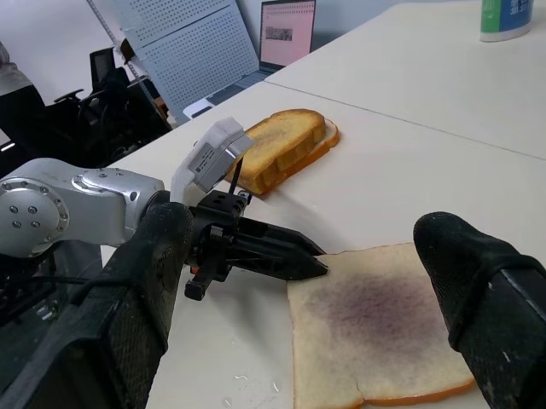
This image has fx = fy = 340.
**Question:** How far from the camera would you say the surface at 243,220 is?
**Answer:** about 0.264 metres

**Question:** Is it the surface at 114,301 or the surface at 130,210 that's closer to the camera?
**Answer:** the surface at 114,301

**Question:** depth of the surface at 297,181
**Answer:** about 0.376 metres

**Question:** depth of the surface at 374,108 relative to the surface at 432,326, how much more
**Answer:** about 0.244 metres

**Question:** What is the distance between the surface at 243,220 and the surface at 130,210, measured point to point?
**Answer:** about 0.083 metres

